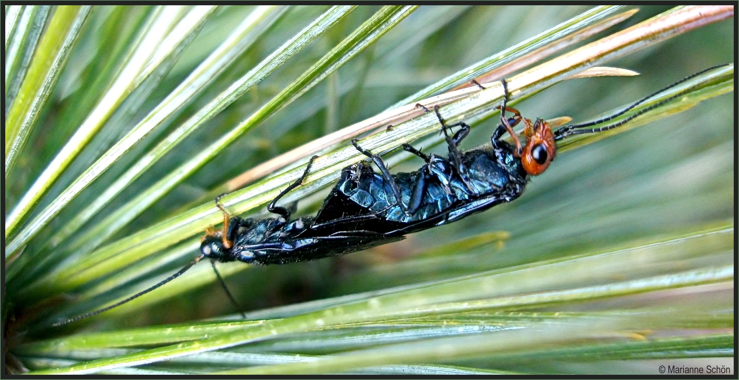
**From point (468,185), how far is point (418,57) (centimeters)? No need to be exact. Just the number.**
1

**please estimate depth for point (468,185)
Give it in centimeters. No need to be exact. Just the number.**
3

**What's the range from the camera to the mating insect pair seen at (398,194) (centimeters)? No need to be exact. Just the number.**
3

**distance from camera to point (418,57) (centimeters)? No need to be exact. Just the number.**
3

